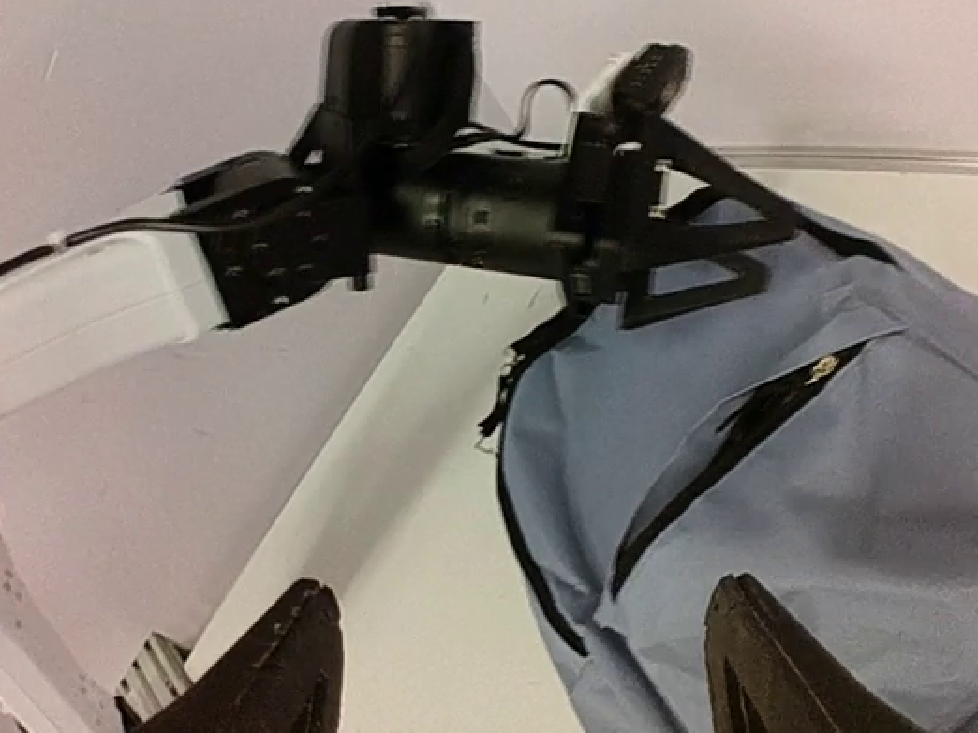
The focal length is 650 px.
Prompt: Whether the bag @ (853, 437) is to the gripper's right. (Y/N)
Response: Y.

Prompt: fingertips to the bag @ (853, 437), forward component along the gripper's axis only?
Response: 0.133 m.

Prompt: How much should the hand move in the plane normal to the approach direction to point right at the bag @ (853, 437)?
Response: Right: 0.138 m and down: 0.083 m.

